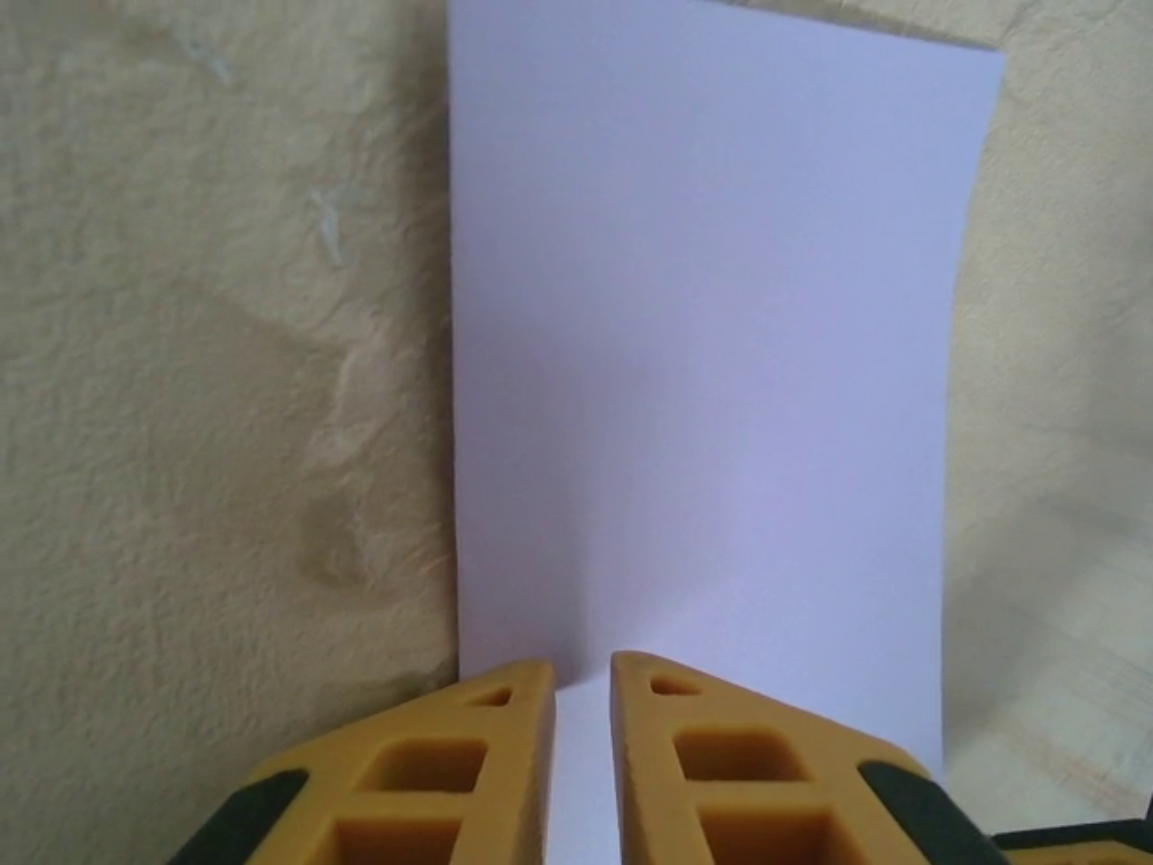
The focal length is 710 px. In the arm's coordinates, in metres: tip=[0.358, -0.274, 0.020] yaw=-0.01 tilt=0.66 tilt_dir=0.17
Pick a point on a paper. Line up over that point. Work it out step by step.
Paper: pixel (710, 199)
Going straight down, the gripper lands at: (567, 677)
Offset right in the image ≈ 0.020 m
Offset up in the image ≈ 0.061 m
Image right, in the arm's axes = (cos(yaw), sin(yaw)) = (cos(-0.01), sin(-0.01)) = (1.000, -0.010)
Image up, in the arm's axes = (-sin(yaw), cos(yaw)) = (0.010, 1.000)
Move = offset right * image right + offset up * image up = 0.020 * (1.000, -0.010) + 0.061 * (0.010, 1.000) = (0.021, 0.061) m
Goal = tip + move = (0.358, -0.274) + (0.021, 0.061) = (0.379, -0.213) m
Distance to move = sqrt(0.021^2 + 0.061^2) = 0.065 m
Lined up before the move (within 0.02 m)? 0.065 >= 0.02, so no
